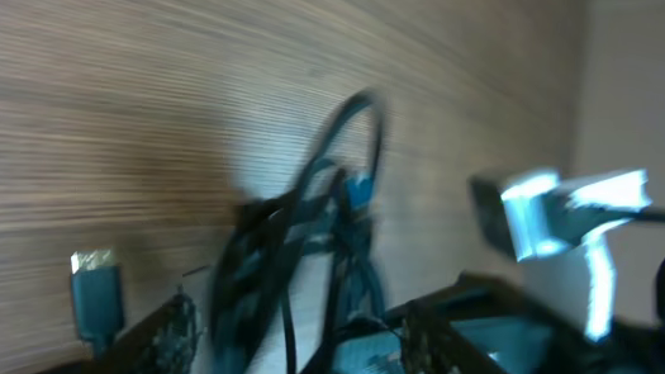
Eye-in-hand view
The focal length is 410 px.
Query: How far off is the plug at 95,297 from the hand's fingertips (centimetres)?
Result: 13.8 centimetres.
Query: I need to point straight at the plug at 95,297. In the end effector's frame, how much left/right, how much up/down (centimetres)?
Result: Left 9.7 centimetres / down 6.4 centimetres.
